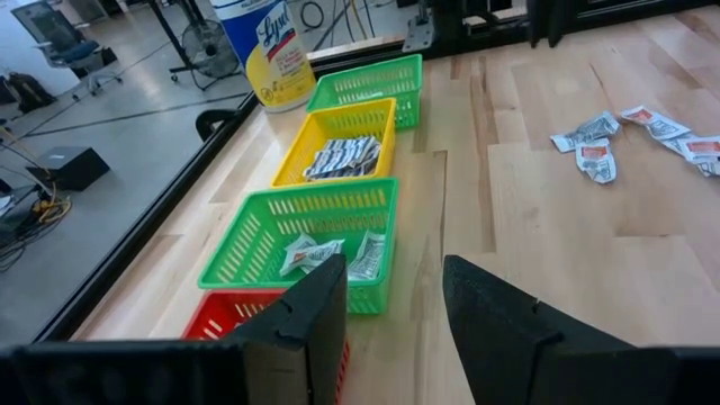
<question>If a wiper moved leftward across the whole photo, which would it pass later, the fan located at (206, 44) or the thin white packet located at (593, 158)? Answer in JSON.</question>
<answer>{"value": "the fan"}</answer>
<question>Would panning the wrist camera slightly right bring the fan nearer the image centre? Answer in JSON.</question>
<answer>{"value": "no"}</answer>
<question>To get the fan sharp after focusing on the thin white packet located at (593, 158), would the focus have to move closer in? Answer in JSON.</question>
<answer>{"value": "no"}</answer>
<question>Trimming one side off the image so that the thin white packet located at (593, 158) is cut out, which side goes, the left or right? Answer in JSON.</question>
<answer>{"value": "right"}</answer>
